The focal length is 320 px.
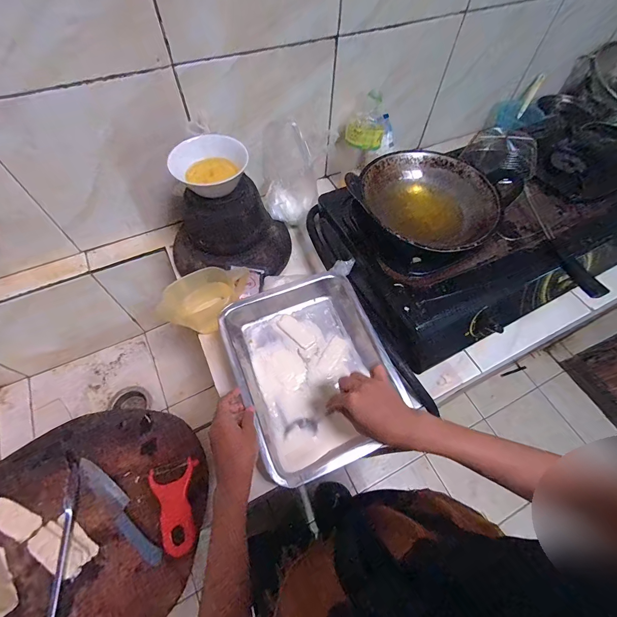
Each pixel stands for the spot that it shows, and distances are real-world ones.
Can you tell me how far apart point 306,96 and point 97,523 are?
0.790 m

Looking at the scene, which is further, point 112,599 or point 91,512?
point 91,512

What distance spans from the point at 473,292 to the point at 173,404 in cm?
72.5

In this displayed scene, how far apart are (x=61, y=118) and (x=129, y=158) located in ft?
0.349

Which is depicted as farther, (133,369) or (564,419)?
(564,419)

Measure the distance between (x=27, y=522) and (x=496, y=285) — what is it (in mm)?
778

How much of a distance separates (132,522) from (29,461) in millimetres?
180

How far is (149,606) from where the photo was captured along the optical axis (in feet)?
1.280

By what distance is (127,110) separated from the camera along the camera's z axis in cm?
52.3

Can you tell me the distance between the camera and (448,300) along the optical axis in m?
0.524

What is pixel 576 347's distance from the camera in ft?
4.189

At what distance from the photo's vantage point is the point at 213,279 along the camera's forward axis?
0.604 meters

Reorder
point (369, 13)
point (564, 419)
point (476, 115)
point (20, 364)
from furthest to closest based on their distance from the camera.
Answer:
point (564, 419) > point (476, 115) > point (20, 364) > point (369, 13)

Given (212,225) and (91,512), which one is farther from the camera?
(212,225)

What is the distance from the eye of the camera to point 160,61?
0.491 metres

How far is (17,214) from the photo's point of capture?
569 millimetres

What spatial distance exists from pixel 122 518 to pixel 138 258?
50.4 centimetres

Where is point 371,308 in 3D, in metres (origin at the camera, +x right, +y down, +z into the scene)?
(0.117, 0.000, 0.596)

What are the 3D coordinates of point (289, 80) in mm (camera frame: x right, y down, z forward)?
(-35, -430, 601)

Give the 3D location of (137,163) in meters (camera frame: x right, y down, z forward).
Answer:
(-0.319, -0.271, 0.595)

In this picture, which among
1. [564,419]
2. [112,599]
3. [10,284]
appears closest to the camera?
[112,599]

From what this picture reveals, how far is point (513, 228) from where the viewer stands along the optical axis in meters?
0.579

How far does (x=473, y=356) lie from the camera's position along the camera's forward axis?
2.646 feet
